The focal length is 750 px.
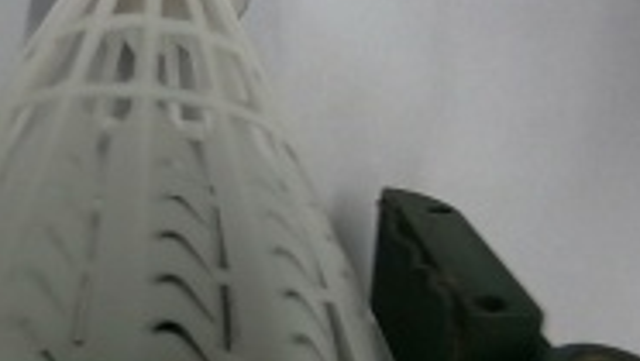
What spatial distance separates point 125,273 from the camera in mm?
63

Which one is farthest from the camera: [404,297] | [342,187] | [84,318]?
[342,187]

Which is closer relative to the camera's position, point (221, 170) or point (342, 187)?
point (221, 170)

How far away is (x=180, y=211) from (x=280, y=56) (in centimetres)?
5.5

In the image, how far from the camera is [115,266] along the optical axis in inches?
2.47

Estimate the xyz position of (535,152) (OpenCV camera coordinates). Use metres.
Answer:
(0.033, -0.004, 0.120)

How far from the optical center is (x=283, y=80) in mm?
115

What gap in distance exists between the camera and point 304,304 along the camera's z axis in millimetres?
69

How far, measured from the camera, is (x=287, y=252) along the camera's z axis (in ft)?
0.228

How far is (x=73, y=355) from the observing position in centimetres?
6.1

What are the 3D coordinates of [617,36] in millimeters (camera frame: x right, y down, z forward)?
(46, -22, 124)

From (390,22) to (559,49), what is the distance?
2.7 centimetres

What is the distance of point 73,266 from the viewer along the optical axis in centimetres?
6.3

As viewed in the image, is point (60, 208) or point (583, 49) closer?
point (60, 208)

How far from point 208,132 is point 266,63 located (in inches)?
1.87

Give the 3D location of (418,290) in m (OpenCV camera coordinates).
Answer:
(0.010, 0.012, 0.082)

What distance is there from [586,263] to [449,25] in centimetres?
4.2

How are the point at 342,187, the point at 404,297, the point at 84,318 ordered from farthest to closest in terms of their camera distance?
the point at 342,187, the point at 404,297, the point at 84,318

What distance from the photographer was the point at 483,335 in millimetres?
71

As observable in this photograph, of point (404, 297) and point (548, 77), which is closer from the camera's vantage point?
point (404, 297)

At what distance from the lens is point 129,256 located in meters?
0.063

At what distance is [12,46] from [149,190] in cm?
5.8
